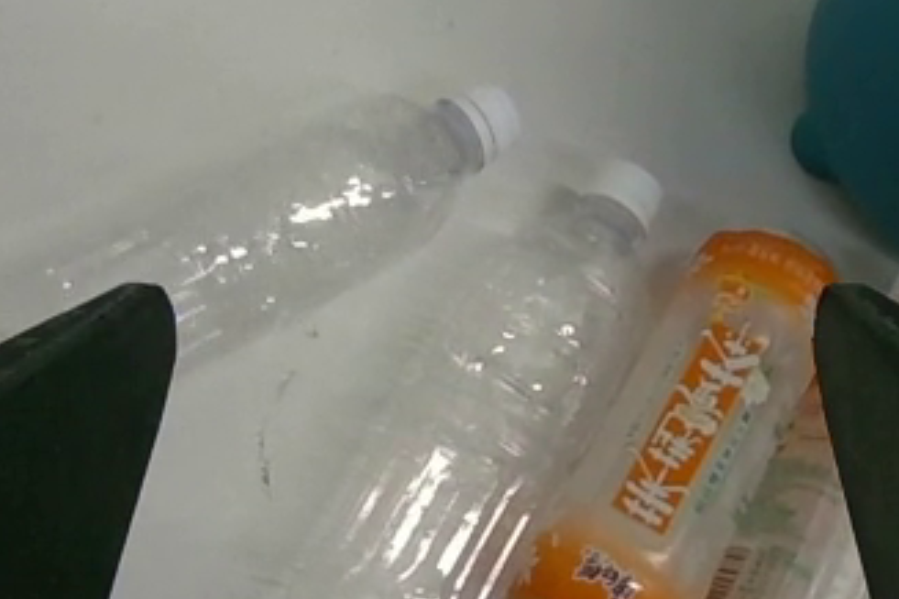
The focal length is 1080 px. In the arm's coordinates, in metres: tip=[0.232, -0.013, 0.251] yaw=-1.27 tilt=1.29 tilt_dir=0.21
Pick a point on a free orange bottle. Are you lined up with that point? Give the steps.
Free orange bottle: at (625, 550)
Where the gripper would land if lowered vertically: (307, 508)
Error right in the image: about 0.098 m
Error up in the image: about -0.017 m
Image right, in the arm's axes = (cos(yaw), sin(yaw)) = (cos(-1.27), sin(-1.27)) = (0.296, -0.955)
Image up, in the arm's axes = (-sin(yaw), cos(yaw)) = (0.955, 0.296)
Move = error right * image right + error up * image up = 0.098 * (0.296, -0.955) + (-0.017) * (0.955, 0.296) = (0.013, -0.099) m
New position = tip + move = (0.232, -0.013) + (0.013, -0.099) = (0.245, -0.112) m
Distance to move = sqrt(0.013^2 + (-0.099)^2) = 0.100 m
Lined up (within 0.02 m)? 0.100 >= 0.02, so no
